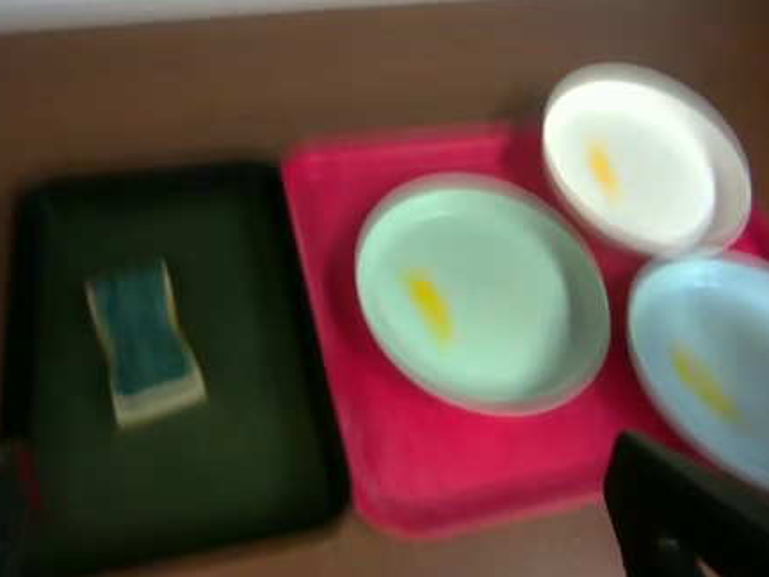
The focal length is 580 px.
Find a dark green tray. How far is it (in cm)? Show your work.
Location: (226, 474)
Opposite edges: (2, 391), (312, 327)
Apparent size = sqrt((312 - 2)**2 + (391 - 327)**2) = 317 px
Actual size ~ 19.2 cm
Distance = focal length * actual size / apparent size = 580 * 19.2 / 317 = 35.1 cm
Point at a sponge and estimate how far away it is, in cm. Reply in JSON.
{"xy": [155, 374], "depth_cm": 34.9}
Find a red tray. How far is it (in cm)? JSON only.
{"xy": [460, 471], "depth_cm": 36.6}
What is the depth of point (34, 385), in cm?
36.1
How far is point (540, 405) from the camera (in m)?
0.386
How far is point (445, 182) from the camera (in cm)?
49.6
